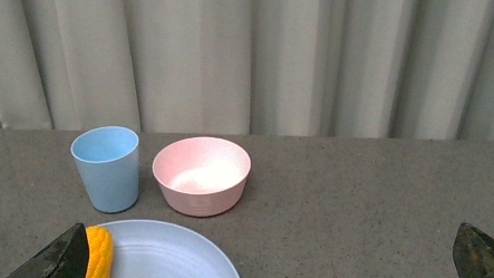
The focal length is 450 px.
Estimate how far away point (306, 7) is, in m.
0.589
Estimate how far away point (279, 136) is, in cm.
68.2
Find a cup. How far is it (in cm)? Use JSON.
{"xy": [109, 162], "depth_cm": 48.3}
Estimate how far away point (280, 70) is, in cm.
64.9
